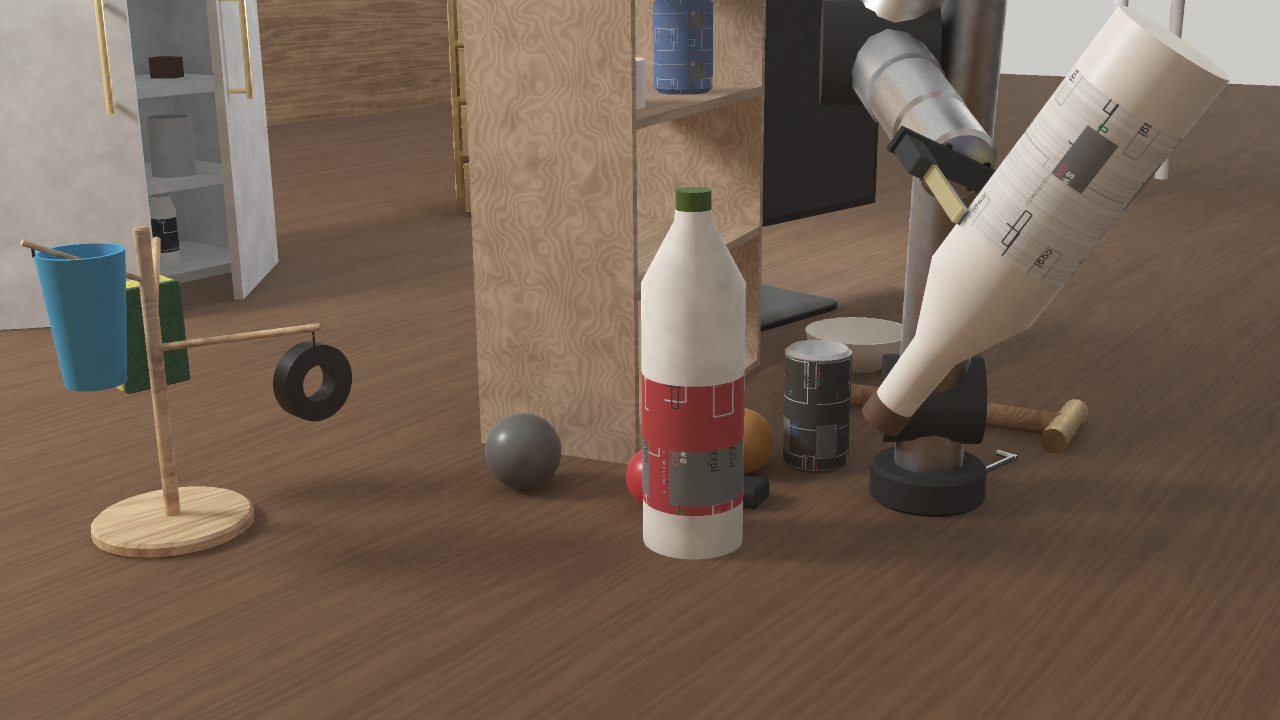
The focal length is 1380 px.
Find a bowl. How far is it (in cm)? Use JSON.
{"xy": [860, 334], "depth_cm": 177.5}
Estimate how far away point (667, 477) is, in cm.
117.0
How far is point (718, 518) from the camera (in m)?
1.18
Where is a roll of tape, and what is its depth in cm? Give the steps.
Pixel: (296, 372)
Edges: (300, 417), (324, 344)
Span in pixels = √((324 − 300)² + (417 − 344)²) = 77 px
Physical span ≈ 6.5 cm
Depth = focal length × physical span ÷ span in pixels = 1380 × 6.5 ÷ 77 = 116.5 cm
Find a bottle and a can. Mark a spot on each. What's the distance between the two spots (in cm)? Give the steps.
Bottle: pixel (693, 388), depth ≈ 114.1 cm
Can: pixel (817, 406), depth ≈ 135.4 cm
Offset in the image plane ≈ 13.1 cm
Depth offset = 135.4 − 114.1 = 21.3 cm
Total distance = √(offset in the image plane² + depth offset²) = √(13.1² + 21.3²) = 25.0 cm
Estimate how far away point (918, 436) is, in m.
1.27
